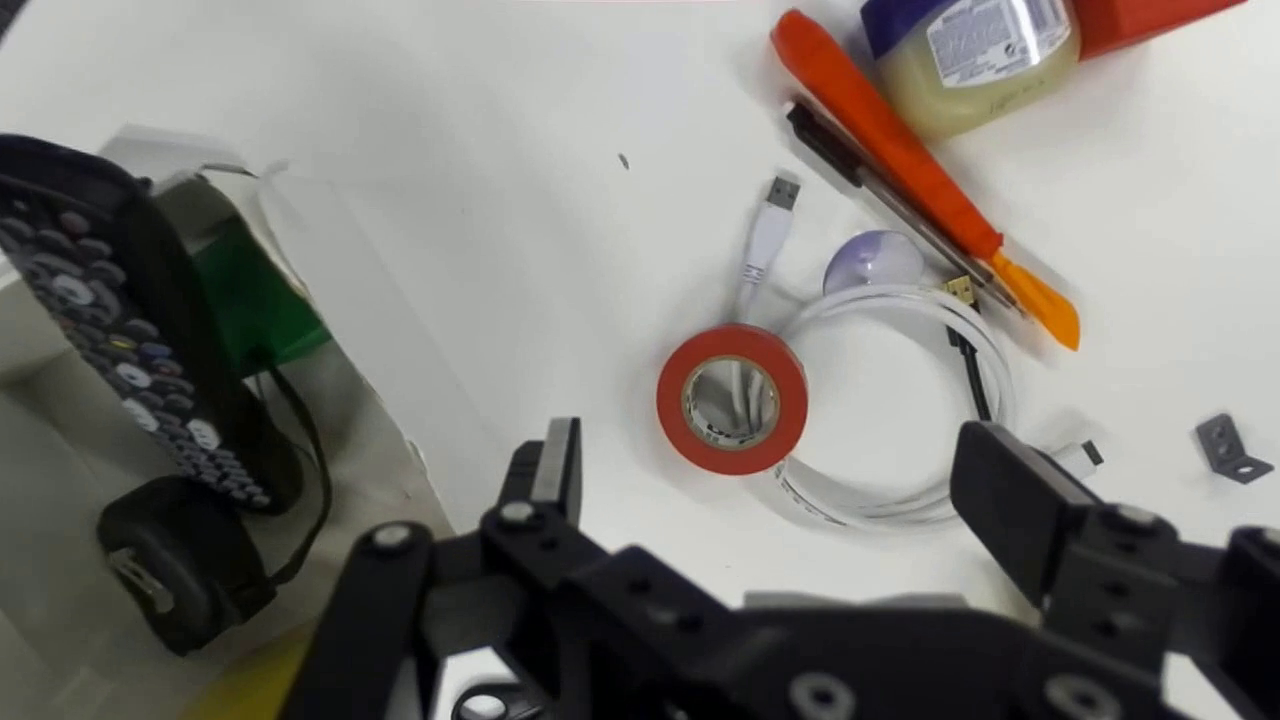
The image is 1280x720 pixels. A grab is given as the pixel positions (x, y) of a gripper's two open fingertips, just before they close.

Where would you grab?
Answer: [[645, 441], [809, 341]]

